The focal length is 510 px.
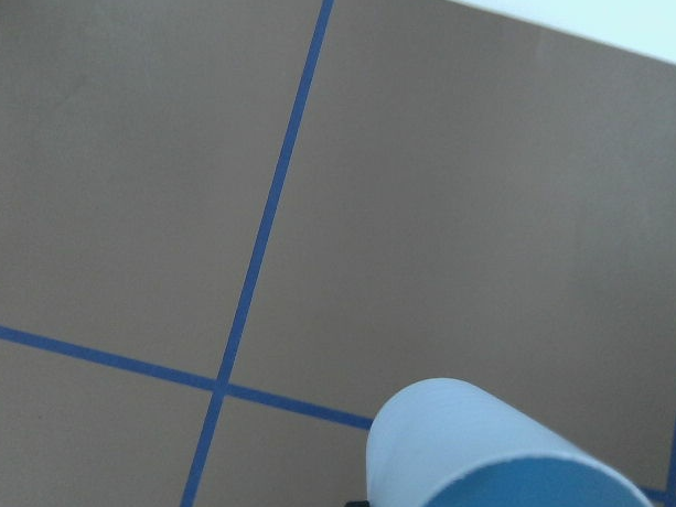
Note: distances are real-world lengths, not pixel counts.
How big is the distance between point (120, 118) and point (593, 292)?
43.0 cm

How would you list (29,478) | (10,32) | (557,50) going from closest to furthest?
(29,478)
(10,32)
(557,50)

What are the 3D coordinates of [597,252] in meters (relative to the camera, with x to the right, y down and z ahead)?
(0.227, 0.000, 0.449)

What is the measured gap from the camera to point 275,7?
455mm

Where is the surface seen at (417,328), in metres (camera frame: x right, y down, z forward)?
(0.066, 0.063, 0.427)

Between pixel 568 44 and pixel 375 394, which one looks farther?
pixel 568 44

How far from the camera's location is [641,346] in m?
0.440

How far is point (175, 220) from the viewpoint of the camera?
422mm

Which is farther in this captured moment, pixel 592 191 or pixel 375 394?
pixel 592 191

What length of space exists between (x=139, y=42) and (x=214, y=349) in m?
0.270

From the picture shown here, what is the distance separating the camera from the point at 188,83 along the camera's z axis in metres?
0.439

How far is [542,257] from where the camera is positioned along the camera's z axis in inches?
17.49

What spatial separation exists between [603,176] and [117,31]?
1.458 ft

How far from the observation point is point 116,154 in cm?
42.5

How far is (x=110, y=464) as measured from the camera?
15.43 inches

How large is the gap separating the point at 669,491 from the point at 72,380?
0.494 meters

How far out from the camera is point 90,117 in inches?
16.85

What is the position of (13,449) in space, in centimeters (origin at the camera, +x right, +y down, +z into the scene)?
(-24.7, 14.9, 38.8)

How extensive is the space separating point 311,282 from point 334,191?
0.081 metres

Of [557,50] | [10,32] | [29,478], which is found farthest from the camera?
[557,50]

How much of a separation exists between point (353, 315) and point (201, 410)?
0.465ft

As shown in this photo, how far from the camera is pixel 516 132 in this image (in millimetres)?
458
